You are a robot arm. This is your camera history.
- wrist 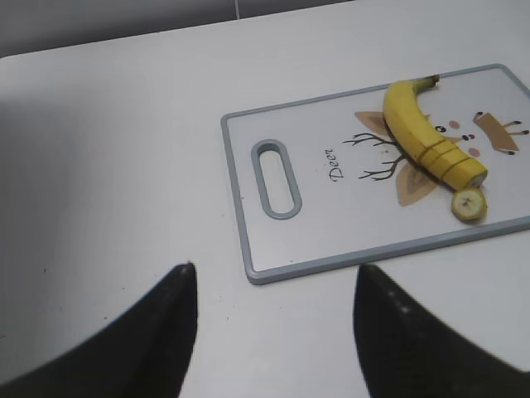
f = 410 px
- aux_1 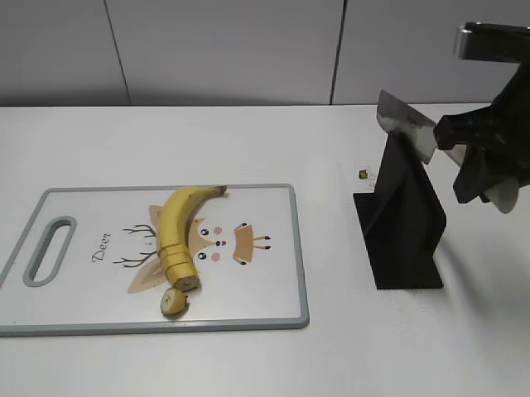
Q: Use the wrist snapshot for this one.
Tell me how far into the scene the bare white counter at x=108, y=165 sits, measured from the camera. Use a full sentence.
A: The bare white counter at x=108, y=165 appears at a camera distance of 451 millimetres.
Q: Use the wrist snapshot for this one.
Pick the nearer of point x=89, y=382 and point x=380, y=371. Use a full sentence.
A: Of point x=89, y=382 and point x=380, y=371, the camera is closer to point x=89, y=382.
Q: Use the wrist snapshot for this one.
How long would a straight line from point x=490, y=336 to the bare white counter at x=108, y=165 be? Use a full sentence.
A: Taking depth into account, point x=490, y=336 and the bare white counter at x=108, y=165 are 396 millimetres apart.
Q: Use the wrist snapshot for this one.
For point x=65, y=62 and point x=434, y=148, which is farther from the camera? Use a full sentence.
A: For point x=65, y=62 versus point x=434, y=148, the deeper object is point x=65, y=62.
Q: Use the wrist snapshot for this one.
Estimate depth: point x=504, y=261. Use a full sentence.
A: The camera depth at point x=504, y=261 is 352 millimetres.
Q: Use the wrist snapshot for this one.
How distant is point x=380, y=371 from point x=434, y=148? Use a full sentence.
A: Measured point to point, point x=434, y=148 and point x=380, y=371 are 332 millimetres apart.
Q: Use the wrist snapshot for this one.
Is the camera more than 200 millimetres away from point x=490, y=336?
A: yes
